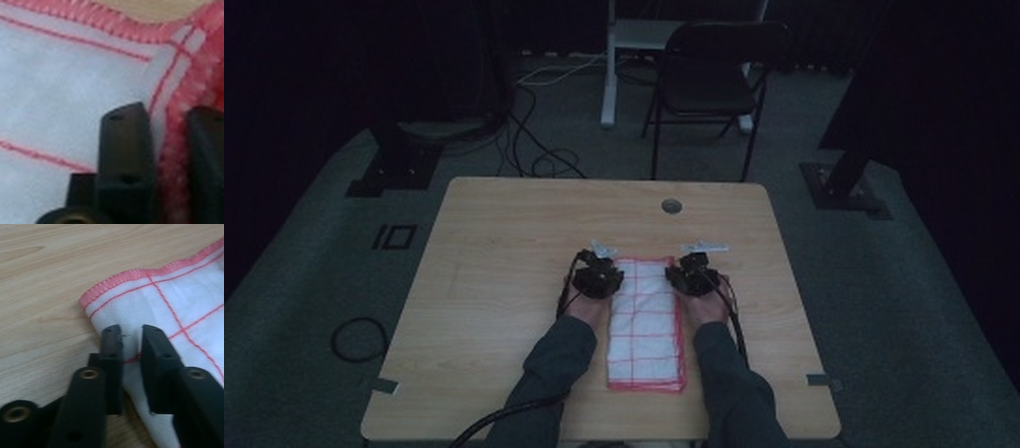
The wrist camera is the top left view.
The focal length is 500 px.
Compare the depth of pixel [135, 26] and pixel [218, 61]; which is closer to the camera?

Pixel [218, 61]

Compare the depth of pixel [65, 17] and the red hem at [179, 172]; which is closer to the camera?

The red hem at [179, 172]

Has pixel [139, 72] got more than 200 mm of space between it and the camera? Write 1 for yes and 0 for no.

0

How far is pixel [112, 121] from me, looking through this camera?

Approx. 92 mm

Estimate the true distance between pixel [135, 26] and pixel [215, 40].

Approx. 28 mm

